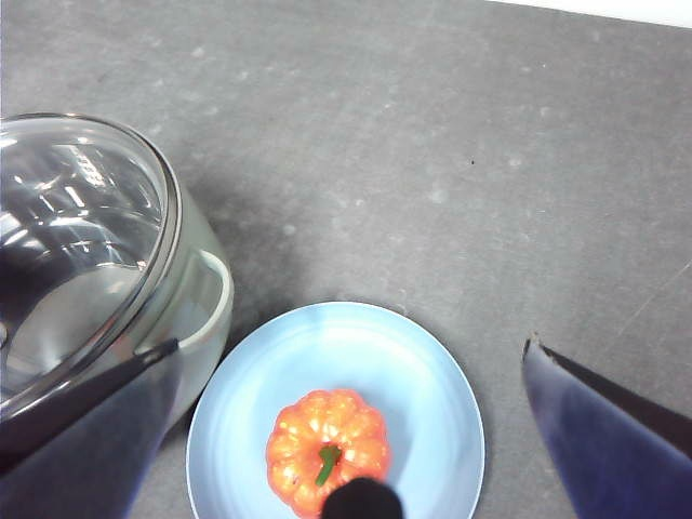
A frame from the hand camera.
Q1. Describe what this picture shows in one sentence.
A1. A small orange pumpkin sits on a light blue plate on a grey surface, next to a pale pot, with the gripper's fingers on either side.

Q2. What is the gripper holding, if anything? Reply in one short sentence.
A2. The gripper is open and doesn't appear to be holding anything.

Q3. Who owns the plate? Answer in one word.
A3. Unknown

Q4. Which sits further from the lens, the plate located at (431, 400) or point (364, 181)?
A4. point (364, 181)

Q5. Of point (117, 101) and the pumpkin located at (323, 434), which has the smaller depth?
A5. pumpkin located at (323, 434)

